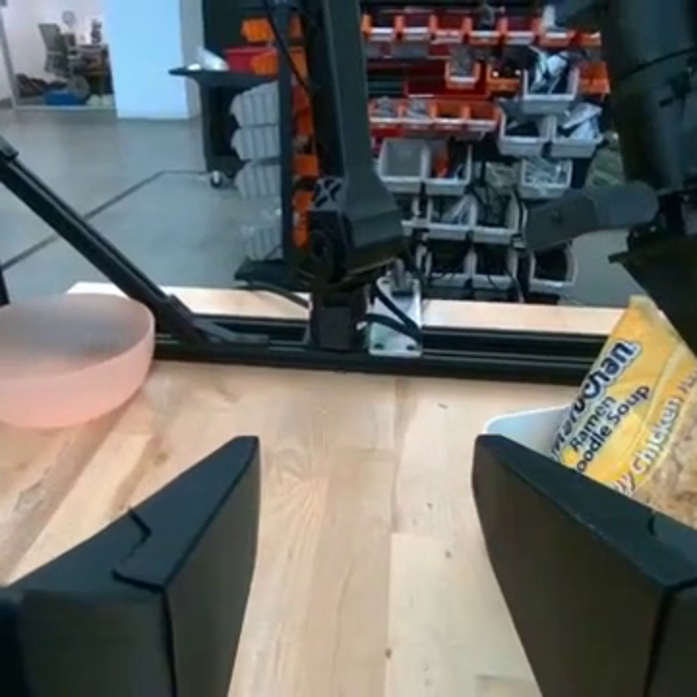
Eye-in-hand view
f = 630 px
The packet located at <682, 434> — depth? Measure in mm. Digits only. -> 335
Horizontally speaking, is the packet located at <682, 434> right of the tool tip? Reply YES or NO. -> YES
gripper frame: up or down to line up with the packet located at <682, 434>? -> down
